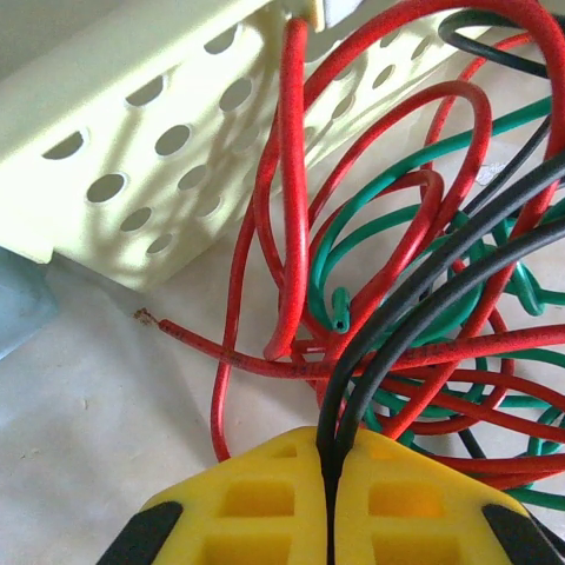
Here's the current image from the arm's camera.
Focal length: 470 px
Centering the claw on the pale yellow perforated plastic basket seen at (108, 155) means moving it 3.7 cm left and 5.8 cm up.
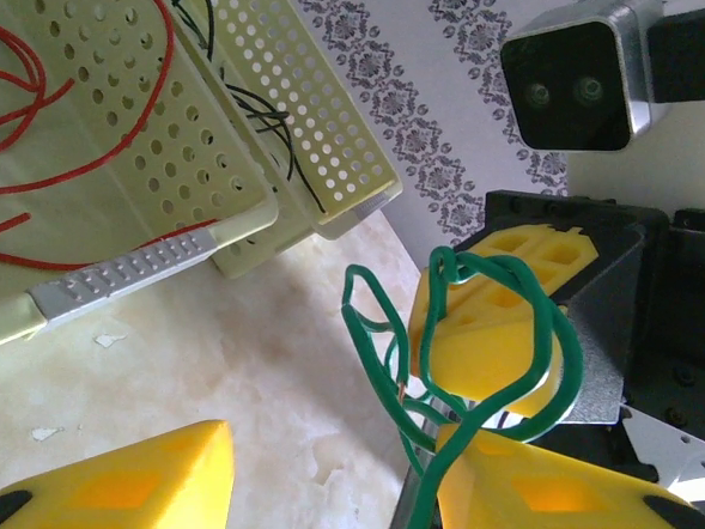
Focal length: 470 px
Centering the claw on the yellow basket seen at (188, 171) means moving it 8.0 cm left and 0.9 cm up.
